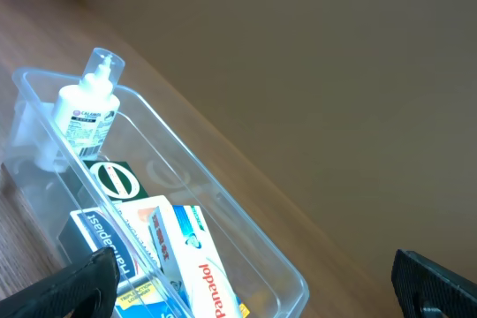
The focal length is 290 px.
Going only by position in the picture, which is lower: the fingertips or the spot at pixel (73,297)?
the spot at pixel (73,297)
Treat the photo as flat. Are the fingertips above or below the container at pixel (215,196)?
below
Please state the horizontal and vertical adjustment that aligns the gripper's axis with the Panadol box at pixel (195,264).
6.0 centimetres to the left, 11.8 centimetres down
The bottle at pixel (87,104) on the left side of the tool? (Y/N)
Y
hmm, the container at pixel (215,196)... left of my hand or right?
left
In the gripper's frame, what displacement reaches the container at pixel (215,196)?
5.3 centimetres to the left, 9.6 centimetres down, 19.3 centimetres forward
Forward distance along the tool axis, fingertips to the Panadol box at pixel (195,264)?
11.7 centimetres
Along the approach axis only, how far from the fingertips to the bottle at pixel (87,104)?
20.2 centimetres
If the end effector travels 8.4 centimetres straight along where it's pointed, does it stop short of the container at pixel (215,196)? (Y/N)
Y
